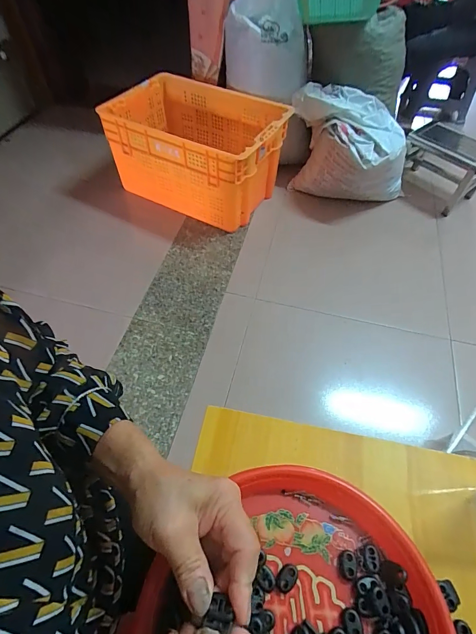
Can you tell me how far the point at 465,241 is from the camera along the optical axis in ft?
4.531

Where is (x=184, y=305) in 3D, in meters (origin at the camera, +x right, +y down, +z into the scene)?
(-0.173, -0.038, 1.125)

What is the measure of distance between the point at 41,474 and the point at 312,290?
1265mm

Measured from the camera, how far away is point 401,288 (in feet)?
4.317

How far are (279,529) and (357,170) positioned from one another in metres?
1.276

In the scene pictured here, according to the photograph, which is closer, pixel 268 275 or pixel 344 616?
pixel 344 616

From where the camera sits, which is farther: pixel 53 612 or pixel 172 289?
pixel 172 289

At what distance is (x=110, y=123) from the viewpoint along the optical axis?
1.246m

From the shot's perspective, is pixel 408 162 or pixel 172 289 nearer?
pixel 172 289

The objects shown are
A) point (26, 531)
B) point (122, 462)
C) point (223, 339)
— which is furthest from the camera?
point (223, 339)

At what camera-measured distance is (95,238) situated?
152.1 cm

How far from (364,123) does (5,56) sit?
5.821 feet

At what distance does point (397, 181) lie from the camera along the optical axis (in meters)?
1.349

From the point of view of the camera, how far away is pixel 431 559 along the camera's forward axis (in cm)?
30.6

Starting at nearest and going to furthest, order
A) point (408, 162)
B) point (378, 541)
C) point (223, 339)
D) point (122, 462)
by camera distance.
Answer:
point (122, 462) → point (378, 541) → point (223, 339) → point (408, 162)

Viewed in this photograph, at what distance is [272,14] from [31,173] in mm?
1211

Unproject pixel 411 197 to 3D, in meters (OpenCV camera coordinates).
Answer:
(0.783, -0.537, 1.556)

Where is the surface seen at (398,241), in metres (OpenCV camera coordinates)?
(0.632, -0.298, 1.362)

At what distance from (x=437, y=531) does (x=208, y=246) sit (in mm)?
1114

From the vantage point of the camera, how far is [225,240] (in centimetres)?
130.6

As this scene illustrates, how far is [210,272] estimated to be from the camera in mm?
1209

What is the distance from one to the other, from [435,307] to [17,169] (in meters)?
1.894

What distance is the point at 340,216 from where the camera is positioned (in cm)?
141.7
